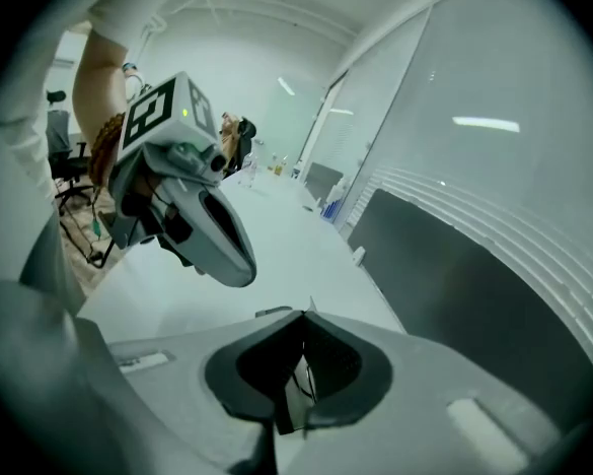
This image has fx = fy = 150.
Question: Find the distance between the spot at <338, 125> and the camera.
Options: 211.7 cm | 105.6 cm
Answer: 105.6 cm

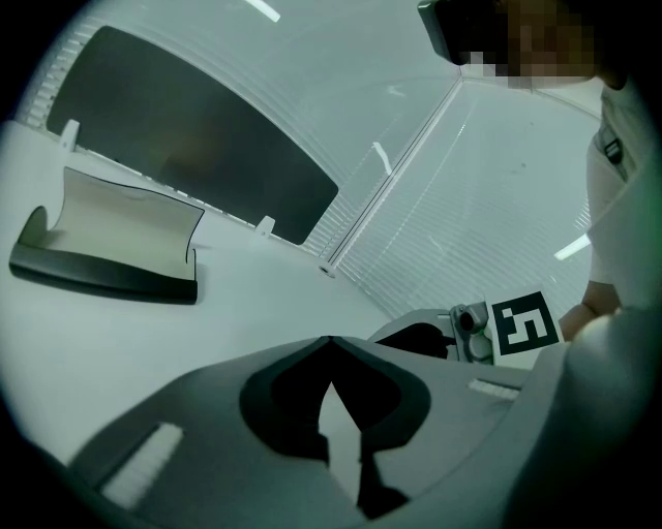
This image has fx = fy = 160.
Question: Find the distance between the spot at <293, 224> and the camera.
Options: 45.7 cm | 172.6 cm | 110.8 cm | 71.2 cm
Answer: 45.7 cm

